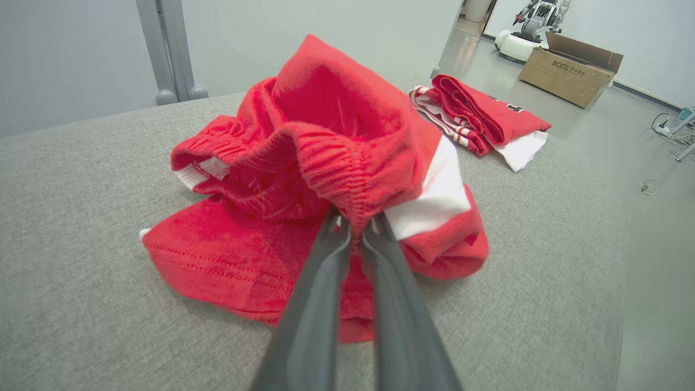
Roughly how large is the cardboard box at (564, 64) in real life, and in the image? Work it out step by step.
True size: about 59.6 cm
Endpoints: (533, 50), (608, 84)
Size in pixels = sqrt((608 - 533)^2 + (84 - 50)^2) = 82 px
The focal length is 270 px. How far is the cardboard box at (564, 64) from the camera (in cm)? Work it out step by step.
Distance = focal length * true size / size in pixels = 270 * 59.6 / 82 = 196.2 cm
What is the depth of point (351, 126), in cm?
10.6
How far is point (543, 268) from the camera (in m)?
0.215
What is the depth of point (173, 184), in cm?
19.3
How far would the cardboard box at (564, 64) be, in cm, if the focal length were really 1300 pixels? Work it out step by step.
Distance = focal length * true size / size in pixels = 1300 * 59.6 / 82 = 944.9 cm
